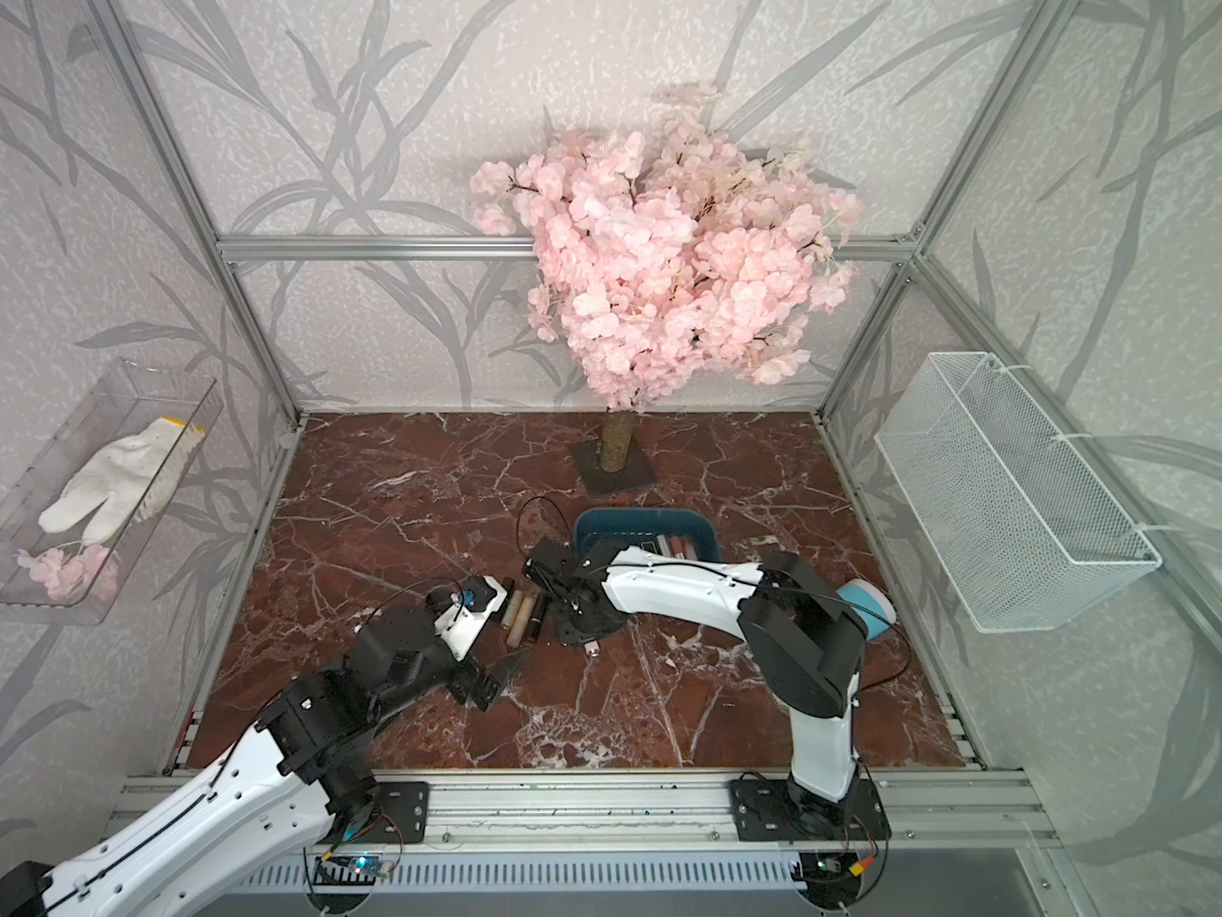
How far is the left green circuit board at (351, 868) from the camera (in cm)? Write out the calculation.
Endpoints: (311, 868), (391, 868)
Physical size ≈ 10.5 cm
Size in pixels = 391 - 311 = 80 px
Focal length ≈ 560 px
Depth = focal length * physical size / size in pixels = 560 * 10.5 / 80 = 73.5 cm
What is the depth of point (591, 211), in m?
0.562
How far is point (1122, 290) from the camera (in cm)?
65.5
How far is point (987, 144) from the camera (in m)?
0.822
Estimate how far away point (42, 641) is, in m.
0.654
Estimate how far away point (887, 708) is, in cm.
84.2
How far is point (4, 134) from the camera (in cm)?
60.6
